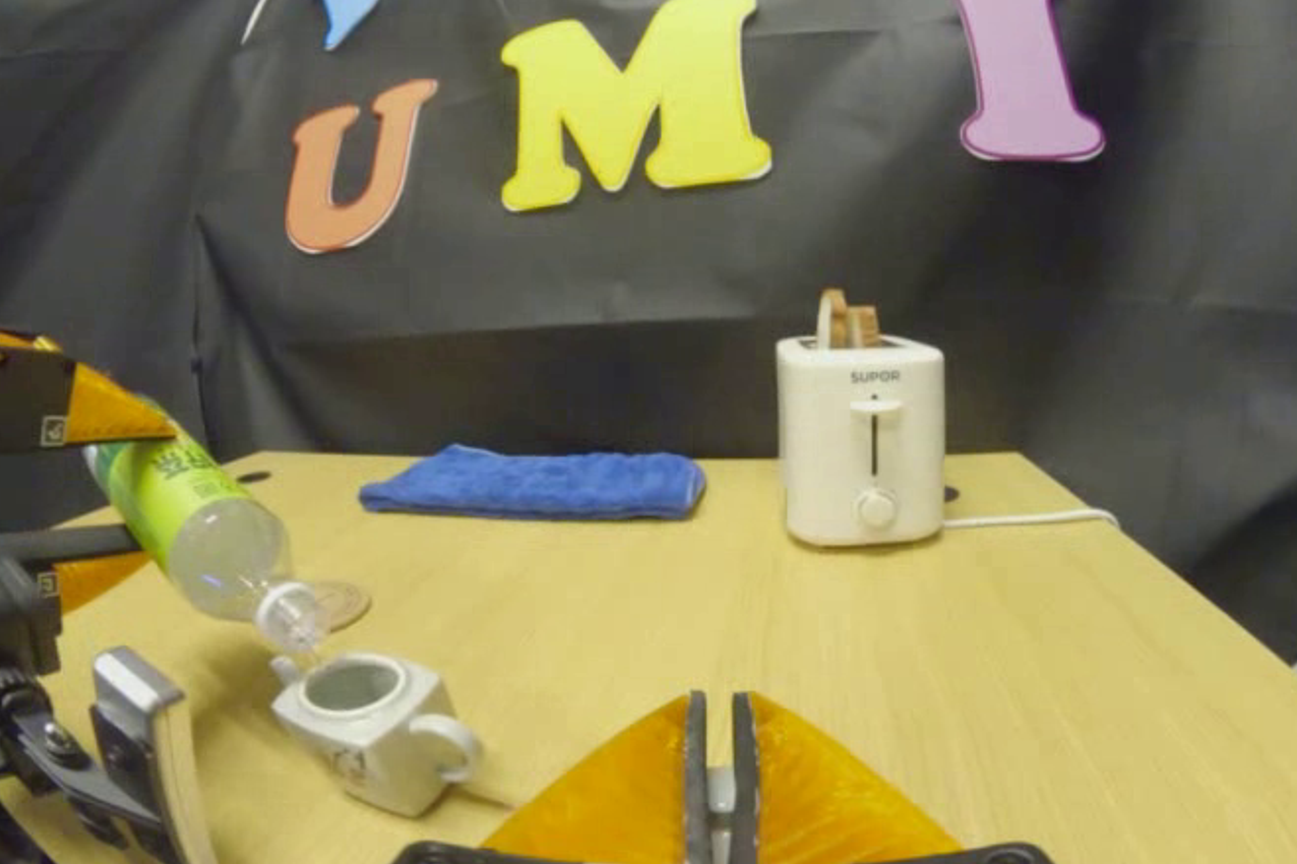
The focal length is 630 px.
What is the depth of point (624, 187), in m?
0.69
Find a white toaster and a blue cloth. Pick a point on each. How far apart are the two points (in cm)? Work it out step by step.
White toaster: pixel (859, 392), depth ≈ 44.4 cm
Blue cloth: pixel (483, 485), depth ≈ 59.8 cm
Gap in the image plane ≈ 35.6 cm
Depth gap = 59.8 − 44.4 = 15.4 cm
Distance = √(gap in the image plane² + depth gap²) = √(35.6² + 15.4²) = 38.8 cm
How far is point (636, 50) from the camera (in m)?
0.65
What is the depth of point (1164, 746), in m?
0.20
